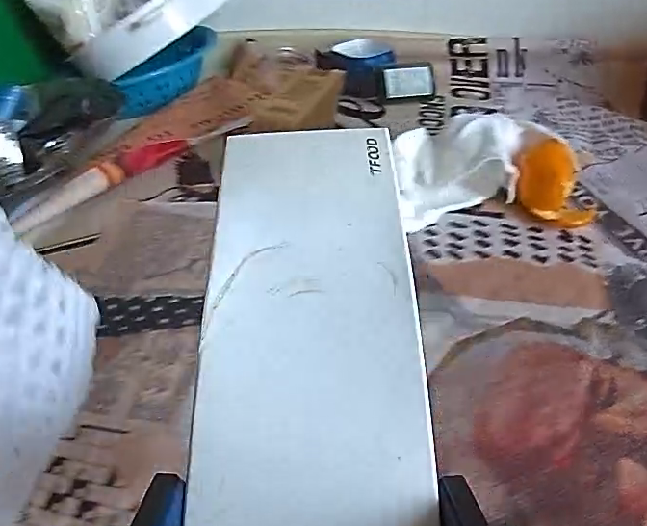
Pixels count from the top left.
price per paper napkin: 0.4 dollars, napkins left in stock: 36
Find the distance between the point at [219, 300] and the camera. In millimetres, please. -> 141 millimeters, roughly.
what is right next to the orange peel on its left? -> a crumpled white tissue
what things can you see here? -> white box, orange peel, crumpled white tissue, blue basket, tape roll
whether the point at [59, 381] is farther from the viewer than the box @ [311, 403] -> Yes
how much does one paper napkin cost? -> one paper napkin costs 0.4 dollars.
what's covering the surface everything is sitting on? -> a brownish cloth with a newspaper-style print
